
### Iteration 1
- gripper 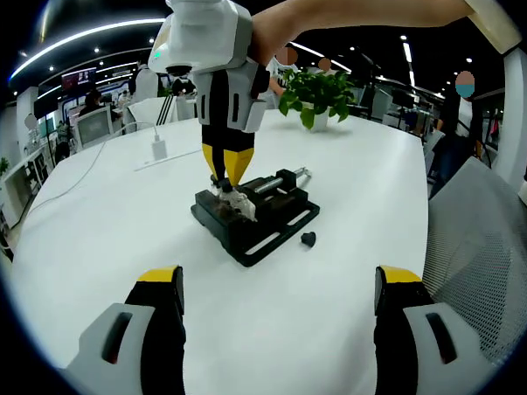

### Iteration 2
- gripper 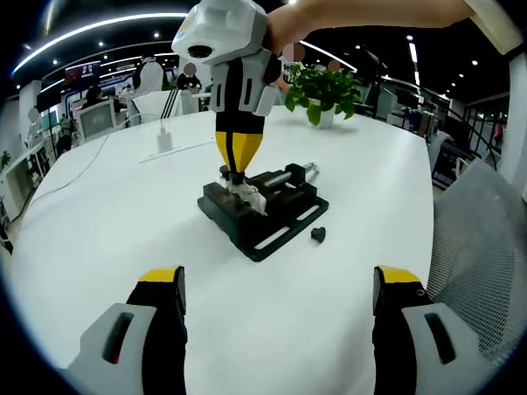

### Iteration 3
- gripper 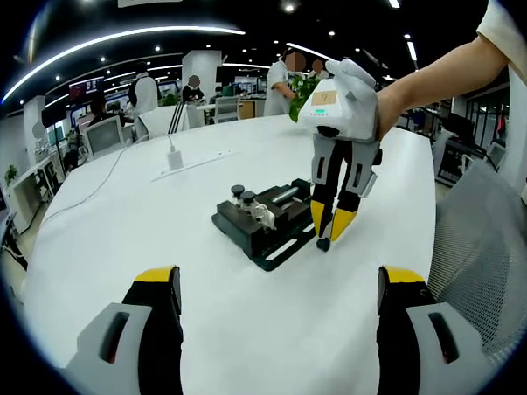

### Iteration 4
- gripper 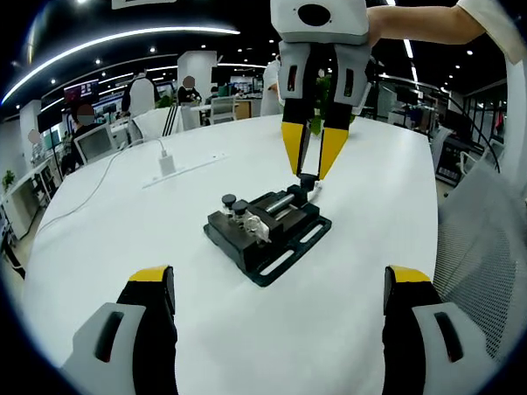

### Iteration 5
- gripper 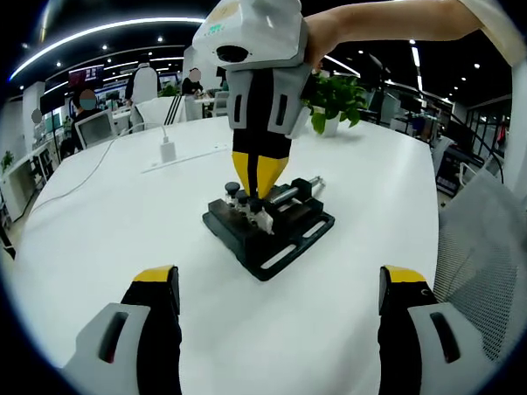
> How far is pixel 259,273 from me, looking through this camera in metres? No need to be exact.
0.18 m
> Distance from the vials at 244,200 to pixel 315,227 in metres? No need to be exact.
0.11 m
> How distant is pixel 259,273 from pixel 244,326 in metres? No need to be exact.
0.06 m
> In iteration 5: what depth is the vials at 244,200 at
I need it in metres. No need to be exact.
0.20 m
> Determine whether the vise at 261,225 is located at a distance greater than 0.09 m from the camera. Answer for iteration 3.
yep
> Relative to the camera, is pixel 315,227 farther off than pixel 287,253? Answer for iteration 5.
yep
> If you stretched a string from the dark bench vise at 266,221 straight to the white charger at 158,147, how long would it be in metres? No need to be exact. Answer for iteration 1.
0.37 m
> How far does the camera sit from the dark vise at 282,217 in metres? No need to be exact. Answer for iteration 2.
0.23 m
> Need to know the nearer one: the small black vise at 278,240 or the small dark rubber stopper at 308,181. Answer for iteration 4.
the small dark rubber stopper
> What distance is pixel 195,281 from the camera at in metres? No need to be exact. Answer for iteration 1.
0.17 m
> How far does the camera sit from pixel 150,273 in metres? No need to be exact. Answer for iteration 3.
0.08 m
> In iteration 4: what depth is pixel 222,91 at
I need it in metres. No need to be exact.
3.34 m
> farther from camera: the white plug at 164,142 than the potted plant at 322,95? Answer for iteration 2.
nope
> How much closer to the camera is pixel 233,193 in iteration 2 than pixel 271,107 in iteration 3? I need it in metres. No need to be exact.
1.41 m
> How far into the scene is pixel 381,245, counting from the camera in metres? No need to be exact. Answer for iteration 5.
0.22 m
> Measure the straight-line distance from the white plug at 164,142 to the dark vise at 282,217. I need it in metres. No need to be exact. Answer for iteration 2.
0.37 m
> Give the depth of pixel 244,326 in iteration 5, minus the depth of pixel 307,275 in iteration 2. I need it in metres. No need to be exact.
-0.04 m
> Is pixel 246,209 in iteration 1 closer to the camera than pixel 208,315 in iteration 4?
nope
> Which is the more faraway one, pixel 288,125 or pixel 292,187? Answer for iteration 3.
pixel 288,125
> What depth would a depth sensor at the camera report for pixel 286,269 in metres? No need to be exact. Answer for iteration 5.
0.19 m
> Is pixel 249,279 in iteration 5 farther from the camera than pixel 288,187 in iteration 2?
nope
